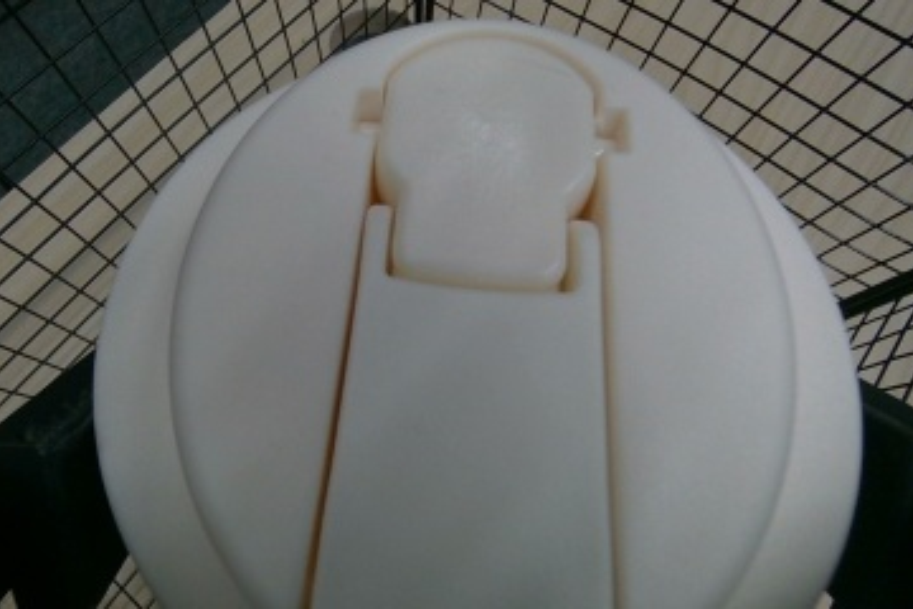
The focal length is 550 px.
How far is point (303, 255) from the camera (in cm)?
6.4
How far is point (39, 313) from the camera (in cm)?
25.5
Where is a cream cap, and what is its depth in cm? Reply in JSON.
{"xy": [488, 353], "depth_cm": 5.7}
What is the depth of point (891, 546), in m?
0.067
